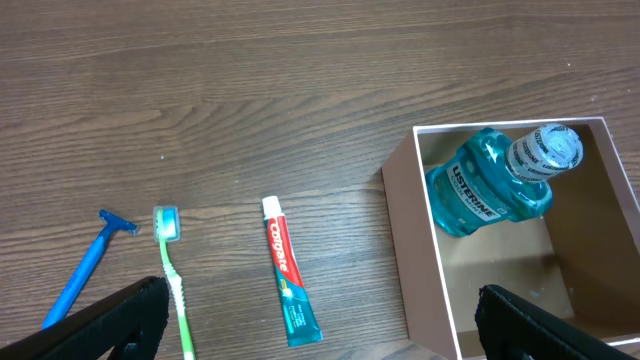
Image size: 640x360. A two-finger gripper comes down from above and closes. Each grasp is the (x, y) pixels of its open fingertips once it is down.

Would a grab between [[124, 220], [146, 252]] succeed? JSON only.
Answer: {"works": false, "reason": "finger_hits_object"}

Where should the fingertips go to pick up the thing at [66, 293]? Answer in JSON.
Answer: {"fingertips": [[74, 260], [104, 275]]}

